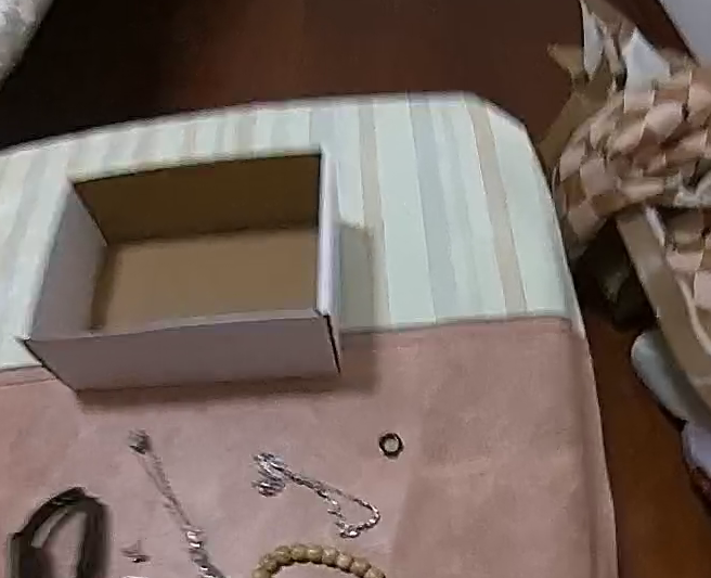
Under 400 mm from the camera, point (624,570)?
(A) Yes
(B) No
B
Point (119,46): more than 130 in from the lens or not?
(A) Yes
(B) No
B
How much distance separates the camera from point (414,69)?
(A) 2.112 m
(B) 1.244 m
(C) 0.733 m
B
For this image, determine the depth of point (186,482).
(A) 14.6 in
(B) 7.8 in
A
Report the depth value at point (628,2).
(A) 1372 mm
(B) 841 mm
A
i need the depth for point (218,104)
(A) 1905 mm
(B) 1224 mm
B
